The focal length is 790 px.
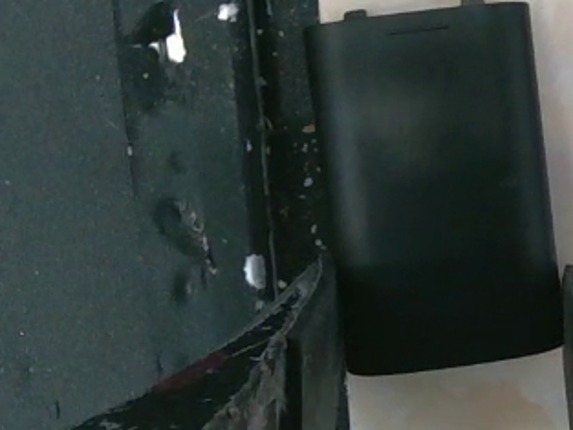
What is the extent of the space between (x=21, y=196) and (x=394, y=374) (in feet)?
0.224

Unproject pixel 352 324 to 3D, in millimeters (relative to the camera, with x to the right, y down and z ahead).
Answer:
(12, 19, 138)

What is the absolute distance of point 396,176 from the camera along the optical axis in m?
0.132

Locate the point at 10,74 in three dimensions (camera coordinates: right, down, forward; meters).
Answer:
(-0.043, -0.023, 0.139)

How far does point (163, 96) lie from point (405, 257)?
0.158 feet

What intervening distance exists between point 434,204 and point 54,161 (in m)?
0.063

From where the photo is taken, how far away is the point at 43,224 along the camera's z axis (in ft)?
0.472

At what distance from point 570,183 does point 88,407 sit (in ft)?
0.309

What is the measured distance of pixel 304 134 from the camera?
141 millimetres

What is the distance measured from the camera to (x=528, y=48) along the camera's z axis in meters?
0.129

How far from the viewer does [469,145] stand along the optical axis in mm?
130

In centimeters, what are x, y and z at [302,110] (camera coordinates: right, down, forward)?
(0.3, -1.8, 14.0)

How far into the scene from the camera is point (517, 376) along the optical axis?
5.86 inches

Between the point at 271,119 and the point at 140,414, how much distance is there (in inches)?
2.53

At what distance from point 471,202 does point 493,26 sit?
0.030 metres

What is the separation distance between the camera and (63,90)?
13.9 cm

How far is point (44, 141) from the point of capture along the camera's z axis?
14.1 cm

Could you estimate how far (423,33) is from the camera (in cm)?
12.8
